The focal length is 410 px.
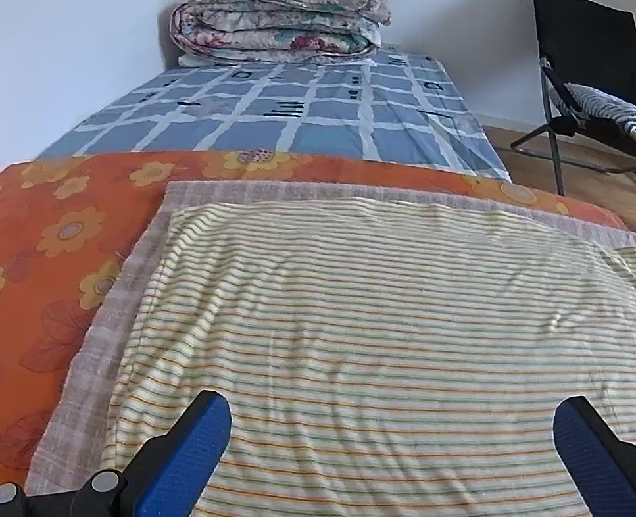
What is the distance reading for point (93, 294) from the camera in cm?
37.2

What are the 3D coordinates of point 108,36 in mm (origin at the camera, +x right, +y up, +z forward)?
(-622, 625, 914)

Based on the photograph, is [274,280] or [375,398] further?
[274,280]

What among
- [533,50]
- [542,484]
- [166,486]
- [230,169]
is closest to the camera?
[166,486]

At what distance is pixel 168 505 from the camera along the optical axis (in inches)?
2.94

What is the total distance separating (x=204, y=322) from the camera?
1.076ft

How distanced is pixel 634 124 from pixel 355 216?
32.17 inches

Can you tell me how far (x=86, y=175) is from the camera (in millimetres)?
583

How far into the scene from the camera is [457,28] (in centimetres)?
149.5

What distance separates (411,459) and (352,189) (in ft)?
1.100

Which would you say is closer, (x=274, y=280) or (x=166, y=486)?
(x=166, y=486)

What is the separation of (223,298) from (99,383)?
133 millimetres

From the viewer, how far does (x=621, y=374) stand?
0.945ft

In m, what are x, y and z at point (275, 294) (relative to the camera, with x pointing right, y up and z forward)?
(-0.038, -0.031, 0.357)

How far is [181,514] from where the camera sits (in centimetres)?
7.9

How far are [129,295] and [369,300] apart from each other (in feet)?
0.746

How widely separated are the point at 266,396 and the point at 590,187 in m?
1.579

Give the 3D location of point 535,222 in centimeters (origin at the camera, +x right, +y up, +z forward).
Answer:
(27.7, 5.0, 46.6)

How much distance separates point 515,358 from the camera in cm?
30.6

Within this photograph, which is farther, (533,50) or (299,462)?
(533,50)

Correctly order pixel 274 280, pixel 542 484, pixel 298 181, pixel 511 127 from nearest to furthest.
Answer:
pixel 542 484, pixel 274 280, pixel 298 181, pixel 511 127

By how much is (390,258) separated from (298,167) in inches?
9.49

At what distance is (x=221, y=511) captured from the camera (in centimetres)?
21.3
